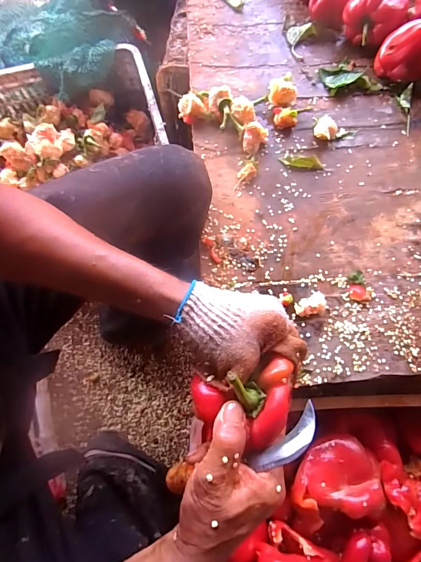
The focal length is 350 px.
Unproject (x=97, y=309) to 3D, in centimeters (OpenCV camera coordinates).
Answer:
(-27.0, 6.6, 90.0)

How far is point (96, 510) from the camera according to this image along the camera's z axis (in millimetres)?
558

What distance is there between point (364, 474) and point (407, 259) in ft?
1.016

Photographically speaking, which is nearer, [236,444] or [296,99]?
[236,444]

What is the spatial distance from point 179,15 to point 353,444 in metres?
0.881

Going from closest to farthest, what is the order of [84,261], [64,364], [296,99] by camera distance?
[84,261]
[296,99]
[64,364]

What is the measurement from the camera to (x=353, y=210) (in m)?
0.533

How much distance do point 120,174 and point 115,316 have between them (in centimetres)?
37.3

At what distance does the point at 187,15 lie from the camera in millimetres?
709

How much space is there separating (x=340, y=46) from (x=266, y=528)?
0.847 m

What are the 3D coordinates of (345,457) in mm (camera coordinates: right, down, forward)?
(191, 242, 483)

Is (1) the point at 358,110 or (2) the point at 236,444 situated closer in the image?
(2) the point at 236,444

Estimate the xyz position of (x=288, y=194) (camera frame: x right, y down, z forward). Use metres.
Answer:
(0.130, -0.142, 0.549)

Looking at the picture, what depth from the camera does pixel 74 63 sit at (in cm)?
75.8

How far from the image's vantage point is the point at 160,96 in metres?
0.744

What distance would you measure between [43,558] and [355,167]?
2.110 feet

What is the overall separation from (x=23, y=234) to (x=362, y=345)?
16.58 inches

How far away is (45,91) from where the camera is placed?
80.6cm

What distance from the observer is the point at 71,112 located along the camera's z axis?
792mm

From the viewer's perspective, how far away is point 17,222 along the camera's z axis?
0.320m

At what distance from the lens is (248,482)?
0.294 metres

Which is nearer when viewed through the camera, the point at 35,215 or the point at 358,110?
the point at 35,215

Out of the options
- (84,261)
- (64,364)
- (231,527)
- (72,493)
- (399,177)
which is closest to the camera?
(231,527)
